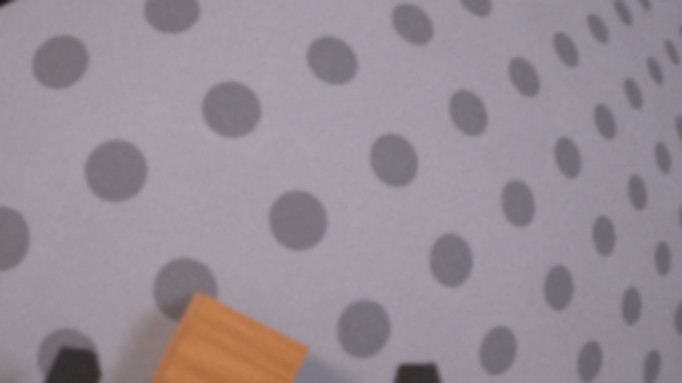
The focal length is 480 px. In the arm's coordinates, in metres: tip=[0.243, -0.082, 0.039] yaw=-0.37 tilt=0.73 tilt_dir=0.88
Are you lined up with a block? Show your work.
Block: pixel (227, 371)
Where the gripper would land if lowered vertically: (223, 354)
Gap right in the image ≈ 0.001 m
Gap up in the image ≈ -0.005 m
Image right, in the arm's axes = (cos(yaw), sin(yaw)) = (cos(-0.37), sin(-0.37)) = (0.932, -0.362)
Image up, in the arm's axes = (-sin(yaw), cos(yaw)) = (0.362, 0.932)
Move = gap right × image right + gap up × image up = 0.001 × (0.932, -0.362) + (-0.005) × (0.362, 0.932) = (-0.001, -0.005) m
Target = tip + move = (0.243, -0.082) + (-0.001, -0.005) = (0.242, -0.087) m
Distance to move = √((-0.001)² + (-0.005)²) = 0.005 m
Lined up (within 0.02 m)? 0.005 < 0.02, so yes
